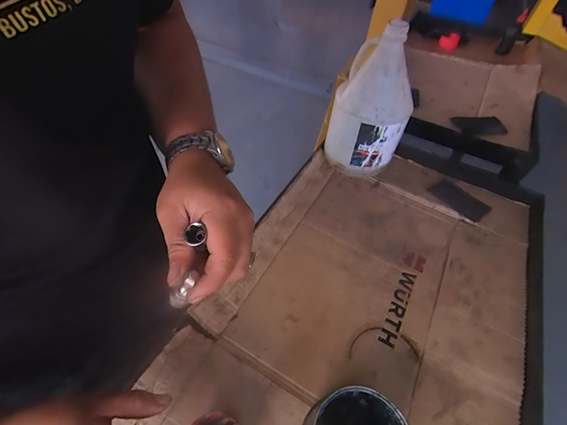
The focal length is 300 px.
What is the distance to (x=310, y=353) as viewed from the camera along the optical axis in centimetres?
42.4

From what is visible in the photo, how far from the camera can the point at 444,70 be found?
0.890 m

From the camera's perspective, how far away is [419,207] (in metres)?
0.601

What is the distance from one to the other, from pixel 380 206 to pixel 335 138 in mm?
164

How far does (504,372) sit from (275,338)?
322 millimetres

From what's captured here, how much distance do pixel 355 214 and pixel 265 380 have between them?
330mm

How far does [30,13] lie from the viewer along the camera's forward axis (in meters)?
0.165

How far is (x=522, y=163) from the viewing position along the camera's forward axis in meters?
0.653

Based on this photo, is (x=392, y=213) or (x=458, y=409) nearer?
(x=458, y=409)

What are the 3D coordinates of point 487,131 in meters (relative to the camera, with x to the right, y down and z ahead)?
(0.501, -0.198, 0.727)

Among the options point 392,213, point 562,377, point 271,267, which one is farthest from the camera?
point 562,377

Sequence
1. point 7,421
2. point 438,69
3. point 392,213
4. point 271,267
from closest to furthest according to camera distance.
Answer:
point 7,421 → point 271,267 → point 392,213 → point 438,69

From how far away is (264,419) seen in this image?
36.5 centimetres

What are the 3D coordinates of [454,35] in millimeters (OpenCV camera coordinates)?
(601, -623, 1045)

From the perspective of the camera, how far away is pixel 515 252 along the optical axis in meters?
0.541

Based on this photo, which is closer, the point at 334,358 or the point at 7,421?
the point at 7,421

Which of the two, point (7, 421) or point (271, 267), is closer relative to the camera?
point (7, 421)

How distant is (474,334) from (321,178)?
38.6 cm

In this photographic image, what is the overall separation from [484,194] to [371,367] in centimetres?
44.6

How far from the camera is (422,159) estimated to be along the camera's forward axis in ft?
2.209

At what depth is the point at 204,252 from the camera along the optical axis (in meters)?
0.235

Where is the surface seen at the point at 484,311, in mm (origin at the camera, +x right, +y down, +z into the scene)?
(317, 155, 466)

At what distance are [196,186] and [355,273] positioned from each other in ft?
1.163
